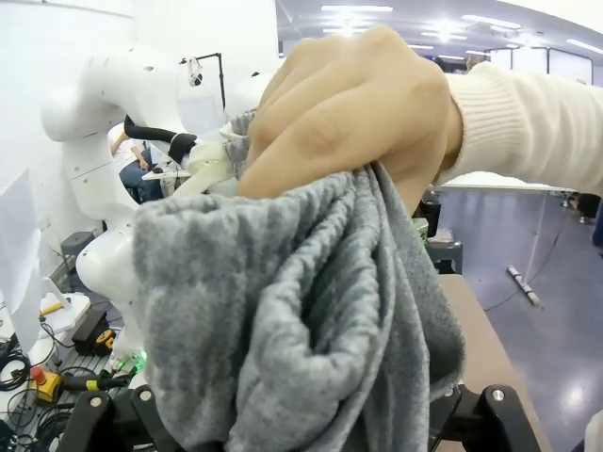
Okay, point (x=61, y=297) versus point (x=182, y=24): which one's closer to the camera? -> For point (x=61, y=297) versus point (x=182, y=24), closer to the camera is point (x=61, y=297).
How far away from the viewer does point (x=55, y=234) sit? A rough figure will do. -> From the lens, point (x=55, y=234) is about 8 feet away.
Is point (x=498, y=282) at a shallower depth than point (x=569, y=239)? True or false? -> true
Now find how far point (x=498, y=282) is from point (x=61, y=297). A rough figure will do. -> Straight-line distance, point (x=61, y=297) to point (x=498, y=282): 9 feet.
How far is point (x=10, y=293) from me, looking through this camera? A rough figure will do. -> From where the picture was taken, point (x=10, y=293) is about 2 feet away.
